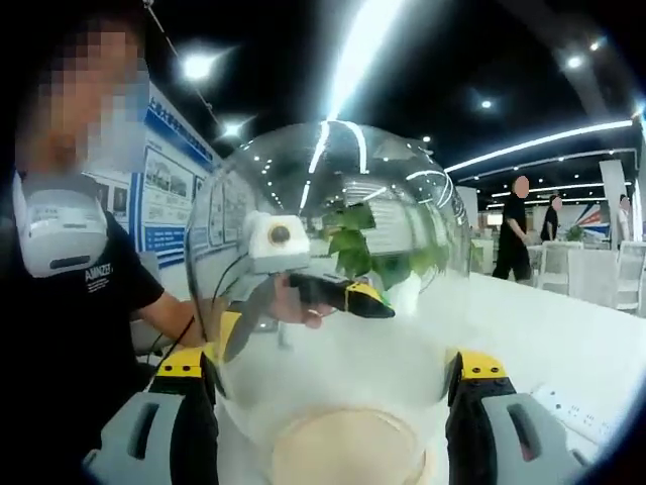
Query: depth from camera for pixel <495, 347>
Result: About 0.30 m from the camera.
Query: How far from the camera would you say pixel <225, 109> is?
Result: Approximately 2.37 m.
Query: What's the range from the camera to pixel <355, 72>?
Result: The camera is 1.82 m from pixel <355, 72>.
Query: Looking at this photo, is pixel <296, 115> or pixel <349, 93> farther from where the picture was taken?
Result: The more distant is pixel <296, 115>.
